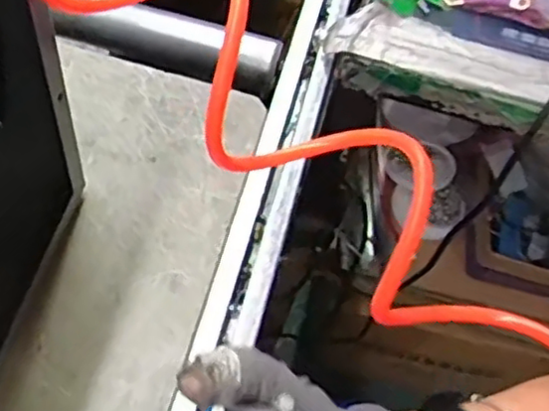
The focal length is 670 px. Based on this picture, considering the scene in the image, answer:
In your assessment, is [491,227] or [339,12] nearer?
[339,12]

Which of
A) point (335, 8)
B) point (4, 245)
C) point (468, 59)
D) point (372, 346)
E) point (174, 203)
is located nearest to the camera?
point (4, 245)

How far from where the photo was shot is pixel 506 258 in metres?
0.856

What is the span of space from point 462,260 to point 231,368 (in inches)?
26.93

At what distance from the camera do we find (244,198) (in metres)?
0.514

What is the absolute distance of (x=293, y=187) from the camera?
51.7cm

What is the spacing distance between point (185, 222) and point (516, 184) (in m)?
0.552

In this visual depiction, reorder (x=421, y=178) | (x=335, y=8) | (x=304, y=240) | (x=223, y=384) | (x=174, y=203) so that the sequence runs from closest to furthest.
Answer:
1. (x=223, y=384)
2. (x=421, y=178)
3. (x=174, y=203)
4. (x=335, y=8)
5. (x=304, y=240)

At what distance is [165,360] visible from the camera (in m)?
0.443

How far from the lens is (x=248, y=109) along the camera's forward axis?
552 mm

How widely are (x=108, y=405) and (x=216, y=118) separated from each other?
0.217m

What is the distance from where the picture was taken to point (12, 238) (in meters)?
0.445

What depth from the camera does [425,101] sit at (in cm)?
60.0

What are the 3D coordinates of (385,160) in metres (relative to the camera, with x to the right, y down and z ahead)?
(0.157, -0.066, 0.979)

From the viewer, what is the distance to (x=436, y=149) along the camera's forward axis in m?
0.997

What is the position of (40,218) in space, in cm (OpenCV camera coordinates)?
(-16.1, 0.9, 45.3)

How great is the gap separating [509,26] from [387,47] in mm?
119

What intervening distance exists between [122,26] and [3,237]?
262mm

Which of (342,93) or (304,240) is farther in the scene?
(304,240)

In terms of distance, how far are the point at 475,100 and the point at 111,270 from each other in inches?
13.19

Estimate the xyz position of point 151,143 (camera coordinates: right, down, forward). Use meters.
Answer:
(-0.098, -0.050, 0.528)

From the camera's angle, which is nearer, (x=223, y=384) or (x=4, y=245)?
(x=223, y=384)

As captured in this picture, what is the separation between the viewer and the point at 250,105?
555 millimetres
